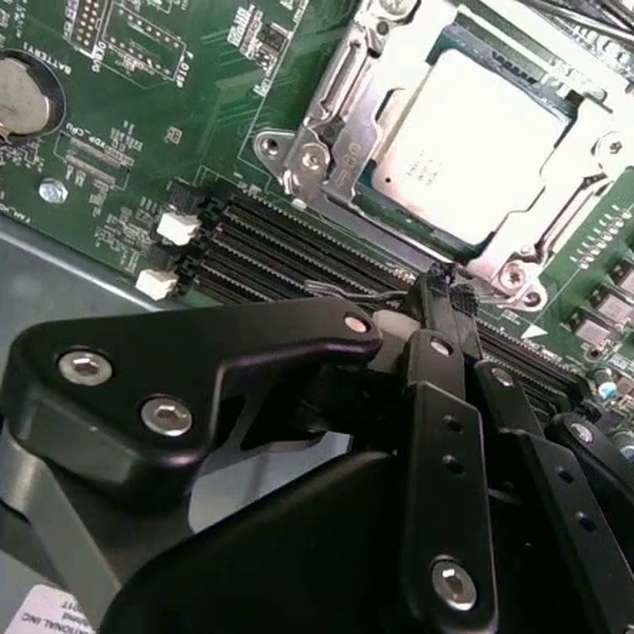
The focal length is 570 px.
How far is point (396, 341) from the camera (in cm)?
12.4
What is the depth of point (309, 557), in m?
0.067
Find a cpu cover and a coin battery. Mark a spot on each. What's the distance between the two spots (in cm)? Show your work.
Cpu cover: pixel (347, 100), depth ~ 14.9 cm
Coin battery: pixel (13, 93), depth ~ 15.1 cm
Gap in the image plane ~ 9.1 cm
Depth gap = 15.1 - 14.9 = 0.2 cm
Straight-line distance = sqrt(gap in the image plane**2 + depth gap**2) = sqrt(9.1**2 + 0.2**2) = 9.1 cm
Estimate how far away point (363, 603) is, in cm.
6.5
